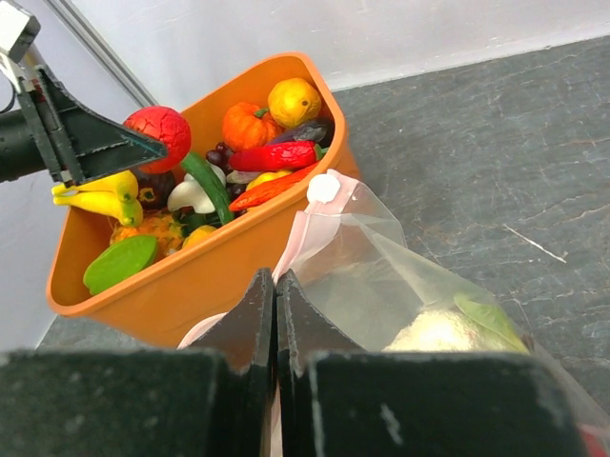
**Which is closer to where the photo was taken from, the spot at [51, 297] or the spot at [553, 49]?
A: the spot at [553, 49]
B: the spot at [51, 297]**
B

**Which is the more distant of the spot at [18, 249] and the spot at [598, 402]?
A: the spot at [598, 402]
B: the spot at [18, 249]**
B

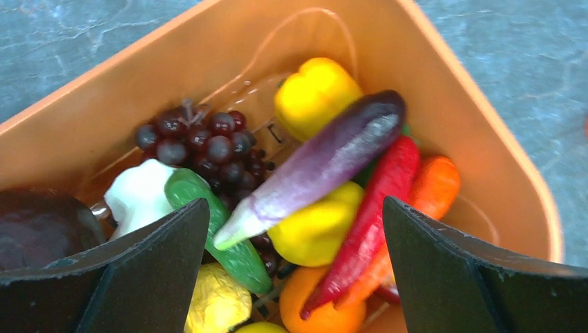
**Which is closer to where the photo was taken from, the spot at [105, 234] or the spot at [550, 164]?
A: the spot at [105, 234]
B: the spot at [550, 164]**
A

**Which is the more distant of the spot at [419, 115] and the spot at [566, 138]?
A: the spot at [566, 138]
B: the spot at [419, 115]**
A

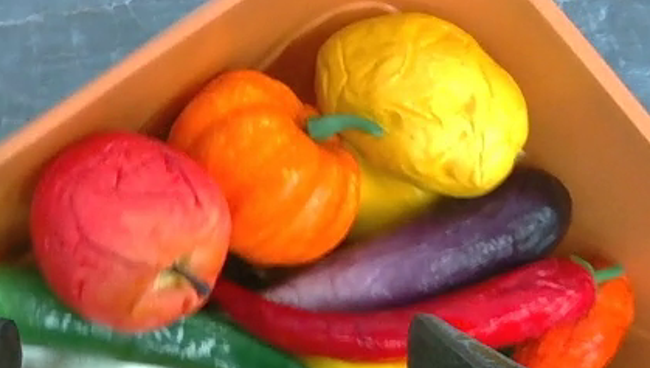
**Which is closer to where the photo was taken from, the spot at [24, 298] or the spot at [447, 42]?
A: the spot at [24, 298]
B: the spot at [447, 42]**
A

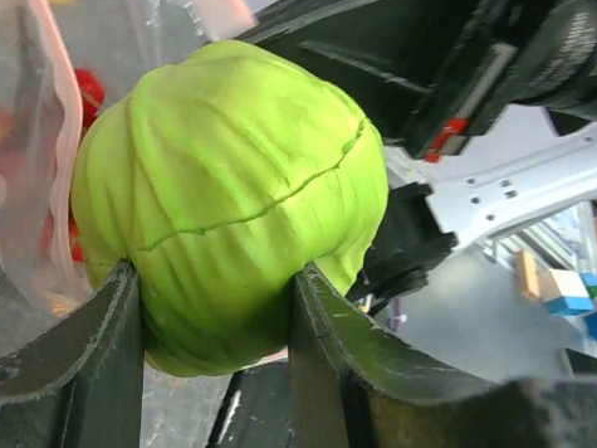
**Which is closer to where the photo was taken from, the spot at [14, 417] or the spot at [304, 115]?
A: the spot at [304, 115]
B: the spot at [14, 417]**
B

